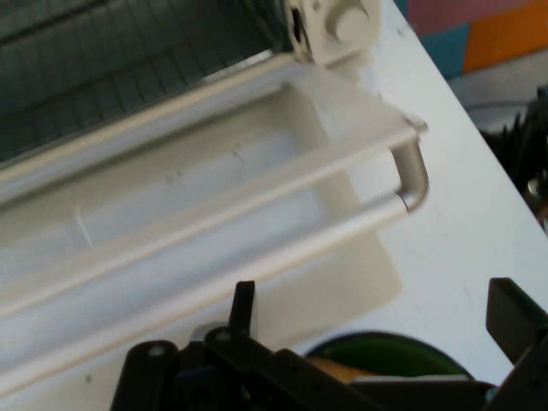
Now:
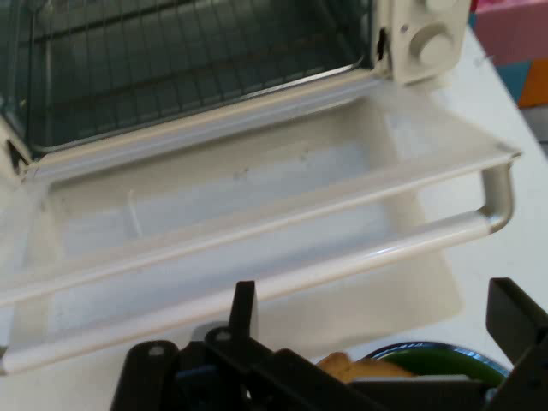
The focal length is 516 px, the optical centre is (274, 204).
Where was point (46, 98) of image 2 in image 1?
out of view
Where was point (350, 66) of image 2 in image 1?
[269, 51]
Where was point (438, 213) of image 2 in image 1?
[374, 193]
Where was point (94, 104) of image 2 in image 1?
[10, 124]
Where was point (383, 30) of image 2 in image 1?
[295, 9]
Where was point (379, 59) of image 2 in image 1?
[298, 41]
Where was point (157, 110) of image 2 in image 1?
[75, 122]
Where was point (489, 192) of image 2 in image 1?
[403, 169]
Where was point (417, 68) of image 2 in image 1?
[336, 47]
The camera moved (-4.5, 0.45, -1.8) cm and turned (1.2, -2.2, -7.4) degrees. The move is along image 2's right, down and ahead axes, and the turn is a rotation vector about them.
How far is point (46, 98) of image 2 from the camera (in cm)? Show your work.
In image 1: out of view, so can't triangulate
Depth ≈ 61.2 cm
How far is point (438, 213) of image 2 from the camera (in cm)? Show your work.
In image 1: (374, 193)
Lens distortion: small
Without the rotation = (374, 193) rotated by (-1.2, 2.2, 7.4) degrees = (395, 218)
Parallax in x = 395 - 438 = -43 px
Pixels from centre = 395 - 274 = 121 px
Depth = (focal length × move right - pixels from centre × move ahead) / parallax = (516 × (-4.5) - 121 × (-1.8)) / (-43) = (-2322 - (-217.8)) / (-43) = -2104.2 / (-43) = 48.9 cm
